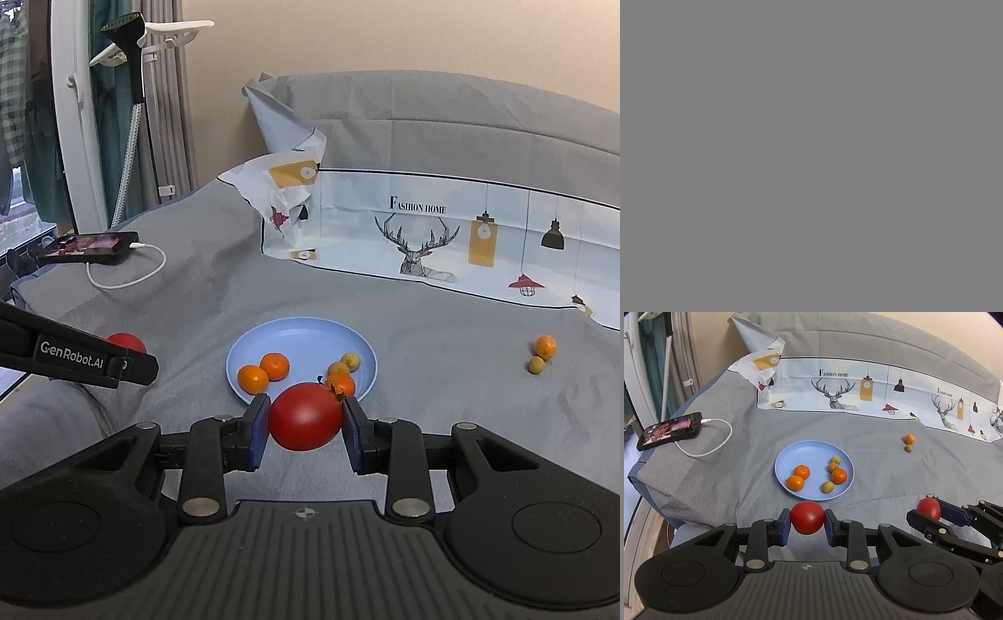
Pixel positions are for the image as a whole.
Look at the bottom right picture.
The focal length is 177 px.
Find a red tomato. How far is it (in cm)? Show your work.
Location: (807, 517)
Endpoints: (801, 502), (815, 533)
Span in the image = √((815 - 801)² + (533 - 502)²) = 34 px
Real span ≈ 2.8 cm
Distance from the camera = focal length × real span / span in the image = 177 × 2.8 / 34 = 14.6 cm
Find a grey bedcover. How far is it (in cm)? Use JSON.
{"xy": [719, 478], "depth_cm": 33.3}
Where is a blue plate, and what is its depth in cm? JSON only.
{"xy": [814, 449], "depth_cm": 49.4}
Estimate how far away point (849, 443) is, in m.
0.541
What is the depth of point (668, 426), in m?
0.279
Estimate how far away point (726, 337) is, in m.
0.671
